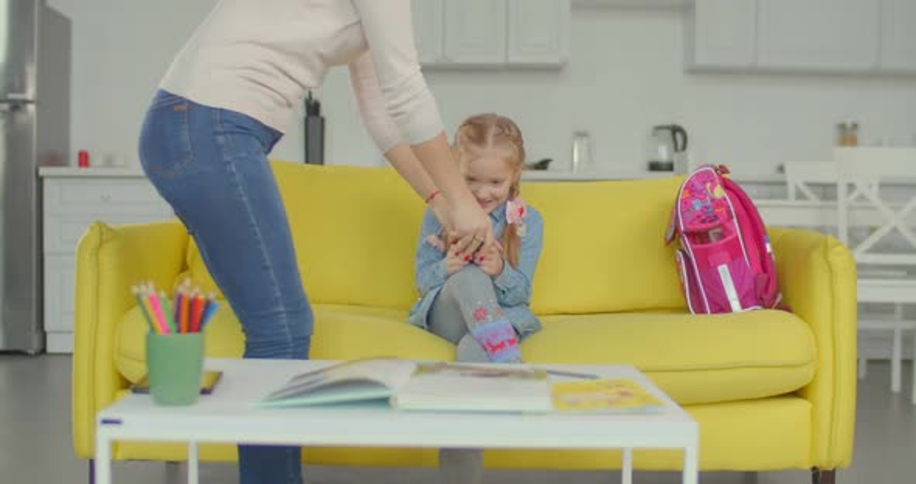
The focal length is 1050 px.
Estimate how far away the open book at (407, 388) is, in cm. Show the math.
Edge pixels: (273, 390), (552, 398)
Actual span: about 32.2 cm
Apparent span = sqrt((552 - 273)^2 + (398 - 390)^2) = 279 px
Distance = focal length * actual span / apparent span = 1050 * 32.2 / 279 = 121.2 cm
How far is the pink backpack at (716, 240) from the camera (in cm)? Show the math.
Edge pixels: (696, 169), (740, 312)
Actual span: about 35.0 cm
Apparent span = sqrt((740 - 696)^2 + (312 - 169)^2) = 150 px
Distance = focal length * actual span / apparent span = 1050 * 35.0 / 150 = 245.0 cm
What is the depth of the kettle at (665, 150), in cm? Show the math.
Edge pixels: (667, 123), (667, 172)
Actual span: about 23.8 cm
Apparent span = 172 - 123 = 49 px
Distance = focal length * actual span / apparent span = 1050 * 23.8 / 49 = 510.0 cm
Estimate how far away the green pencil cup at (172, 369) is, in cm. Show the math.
Edge pixels: (175, 333), (175, 406)
Actual span: about 8.4 cm
Apparent span = 406 - 333 = 73 px
Distance = focal length * actual span / apparent span = 1050 * 8.4 / 73 = 120.8 cm
